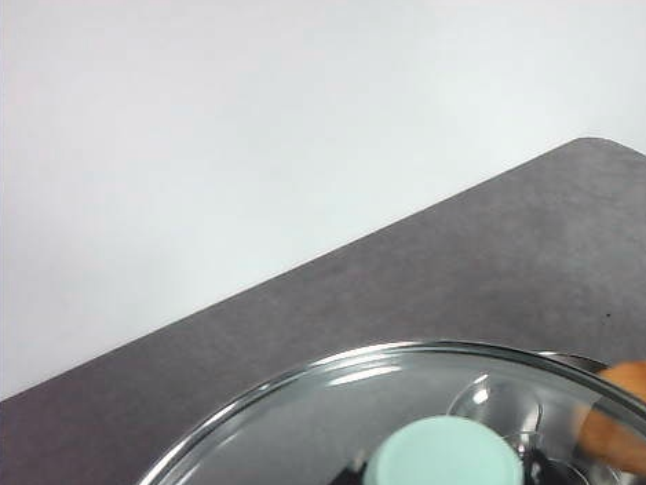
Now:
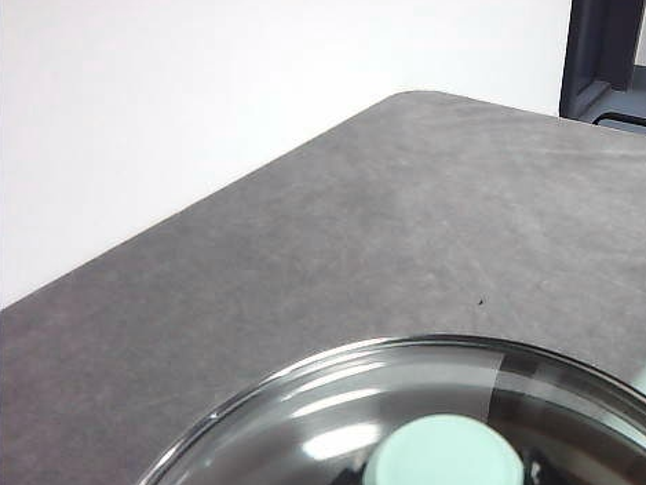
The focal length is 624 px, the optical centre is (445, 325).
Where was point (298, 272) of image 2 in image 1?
[492, 268]
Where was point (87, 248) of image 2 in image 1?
[367, 226]
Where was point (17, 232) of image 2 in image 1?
[338, 212]
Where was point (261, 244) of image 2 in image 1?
[470, 244]
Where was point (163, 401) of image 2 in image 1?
[411, 332]
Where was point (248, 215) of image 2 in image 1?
[464, 221]
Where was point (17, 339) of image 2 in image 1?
[329, 277]
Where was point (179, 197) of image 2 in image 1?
[422, 201]
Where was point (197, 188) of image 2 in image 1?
[434, 196]
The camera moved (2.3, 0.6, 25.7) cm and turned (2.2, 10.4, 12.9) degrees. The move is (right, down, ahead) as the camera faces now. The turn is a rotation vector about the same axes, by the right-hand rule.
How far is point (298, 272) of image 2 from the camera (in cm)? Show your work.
In image 1: (492, 268)
Lens distortion: small
With the camera's turn undone = (492, 268) rotated by (-2.2, -10.4, -12.9) degrees = (368, 295)
Disparity in x = 368 - 298 = 70 px
Pixels from centre = 368 - 445 = -77 px
Depth = (focal length × move right - pixels from centre × move ahead) / disparity = (624 × 2.3 - (-77) × 25.7) / 70 = (1435.2 - (-1978.9)) / 70 = 3414.1 / 70 = 48.8 cm
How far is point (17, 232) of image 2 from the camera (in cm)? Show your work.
In image 1: (338, 212)
Lens distortion: small
With the camera's turn undone = (338, 212) rotated by (-2.2, -10.4, -12.9) degrees = (197, 272)
Disparity in x = 197 - 17 = 180 px
Pixels from centre = 197 - 445 = -248 px
Depth = (focal length × move right - pixels from centre × move ahead) / disparity = (624 × 2.3 - (-248) × 25.7) / 180 = (1435.2 - (-6373.6)) / 180 = 7808.8 / 180 = 43.4 cm
